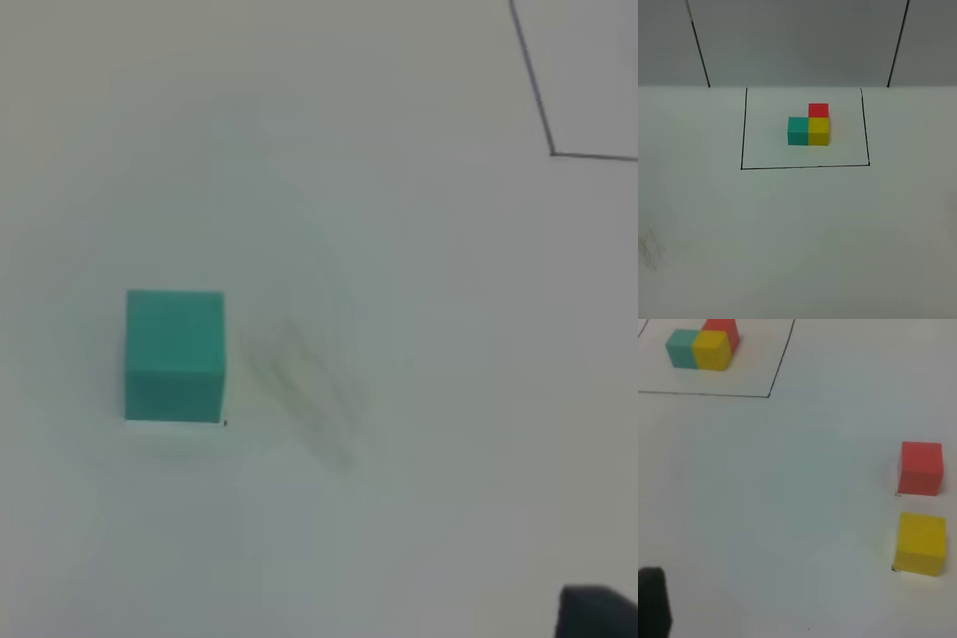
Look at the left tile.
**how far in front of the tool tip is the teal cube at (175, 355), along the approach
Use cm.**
Roughly 17.4cm.

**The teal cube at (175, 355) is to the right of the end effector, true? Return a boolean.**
false

